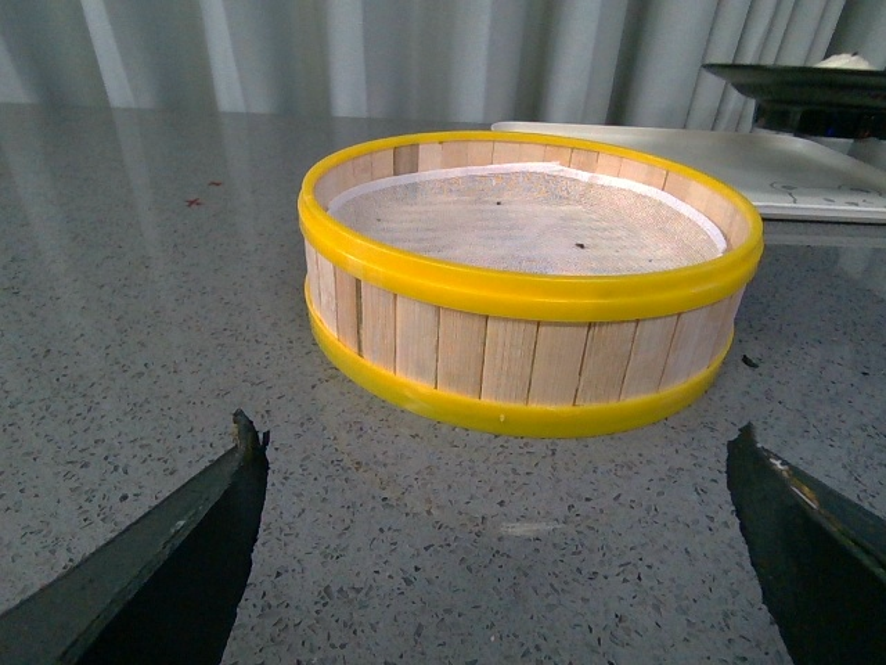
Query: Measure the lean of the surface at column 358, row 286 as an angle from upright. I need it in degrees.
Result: 3
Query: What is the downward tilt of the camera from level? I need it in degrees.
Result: 32
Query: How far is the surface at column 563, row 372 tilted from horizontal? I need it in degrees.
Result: 90
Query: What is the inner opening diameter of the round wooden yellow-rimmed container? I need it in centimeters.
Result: 21.6
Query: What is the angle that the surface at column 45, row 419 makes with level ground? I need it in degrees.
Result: 0
